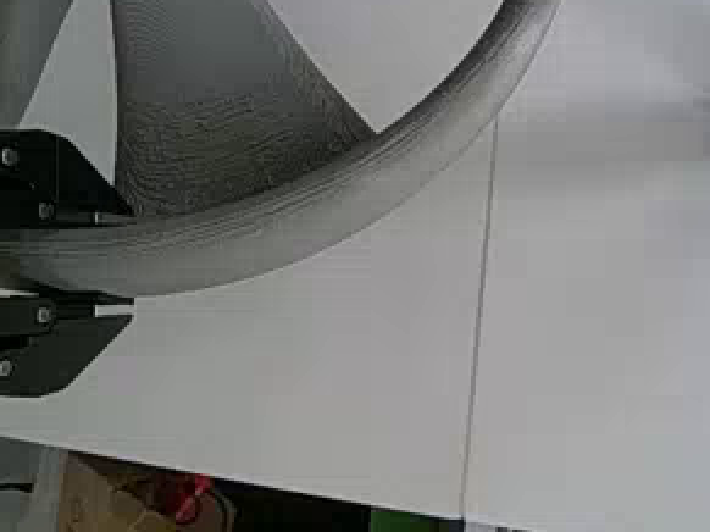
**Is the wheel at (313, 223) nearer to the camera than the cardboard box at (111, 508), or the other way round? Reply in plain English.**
The wheel.

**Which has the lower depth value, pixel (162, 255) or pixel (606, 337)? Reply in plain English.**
Pixel (162, 255) is nearer the lens.

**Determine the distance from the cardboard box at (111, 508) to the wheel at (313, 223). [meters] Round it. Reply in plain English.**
Straight line: 0.74 m.

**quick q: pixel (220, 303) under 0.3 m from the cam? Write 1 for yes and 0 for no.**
0

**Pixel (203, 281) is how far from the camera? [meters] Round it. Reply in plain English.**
Its depth is about 0.13 m.

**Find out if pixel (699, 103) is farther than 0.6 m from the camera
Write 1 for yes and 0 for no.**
0

